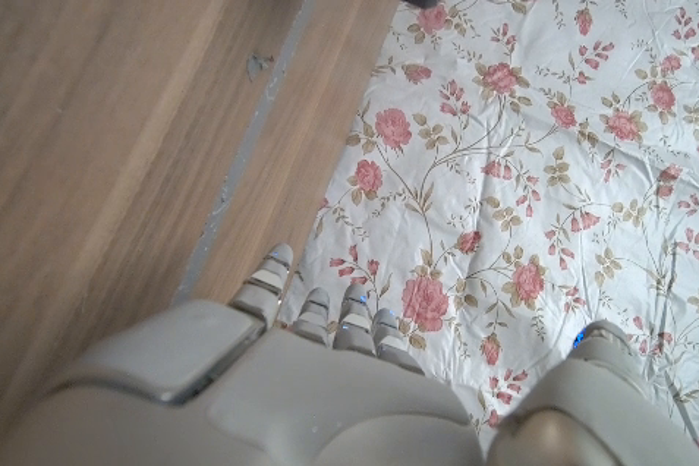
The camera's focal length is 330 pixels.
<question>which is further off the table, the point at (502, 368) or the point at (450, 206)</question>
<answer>It's the point at (502, 368).</answer>
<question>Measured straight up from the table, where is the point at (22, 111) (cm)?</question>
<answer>Its height is 0.0 centimeters.</answer>
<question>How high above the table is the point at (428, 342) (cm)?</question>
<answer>Its height is 22.7 centimeters.</answer>
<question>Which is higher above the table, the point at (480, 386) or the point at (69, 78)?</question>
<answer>The point at (480, 386) is higher.</answer>
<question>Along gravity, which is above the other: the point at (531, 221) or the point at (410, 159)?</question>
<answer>It's the point at (531, 221).</answer>
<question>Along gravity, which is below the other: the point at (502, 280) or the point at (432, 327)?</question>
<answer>The point at (432, 327) is lower.</answer>
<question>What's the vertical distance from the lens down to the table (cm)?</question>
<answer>The camera is at 12.1 centimeters.</answer>
